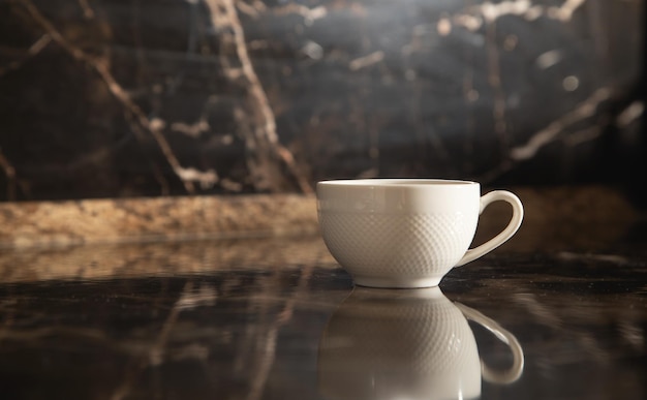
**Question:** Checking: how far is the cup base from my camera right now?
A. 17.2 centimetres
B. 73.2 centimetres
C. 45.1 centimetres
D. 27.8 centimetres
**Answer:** B. 73.2 centimetres

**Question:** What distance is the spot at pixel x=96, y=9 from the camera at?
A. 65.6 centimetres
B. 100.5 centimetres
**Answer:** B. 100.5 centimetres

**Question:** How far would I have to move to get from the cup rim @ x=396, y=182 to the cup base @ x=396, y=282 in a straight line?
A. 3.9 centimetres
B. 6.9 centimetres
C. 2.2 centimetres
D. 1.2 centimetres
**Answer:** B. 6.9 centimetres

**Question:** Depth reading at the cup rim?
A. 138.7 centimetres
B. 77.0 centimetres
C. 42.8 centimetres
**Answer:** B. 77.0 centimetres

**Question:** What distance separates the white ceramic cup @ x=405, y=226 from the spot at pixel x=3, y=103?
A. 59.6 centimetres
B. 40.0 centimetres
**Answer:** B. 40.0 centimetres

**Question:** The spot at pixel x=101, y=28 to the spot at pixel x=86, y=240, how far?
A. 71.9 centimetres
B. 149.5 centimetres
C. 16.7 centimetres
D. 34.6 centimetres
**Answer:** C. 16.7 centimetres

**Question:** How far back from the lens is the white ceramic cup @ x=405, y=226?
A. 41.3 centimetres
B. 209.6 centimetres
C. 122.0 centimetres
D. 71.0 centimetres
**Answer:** D. 71.0 centimetres

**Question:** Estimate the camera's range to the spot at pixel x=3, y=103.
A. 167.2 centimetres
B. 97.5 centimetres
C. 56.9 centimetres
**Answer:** B. 97.5 centimetres

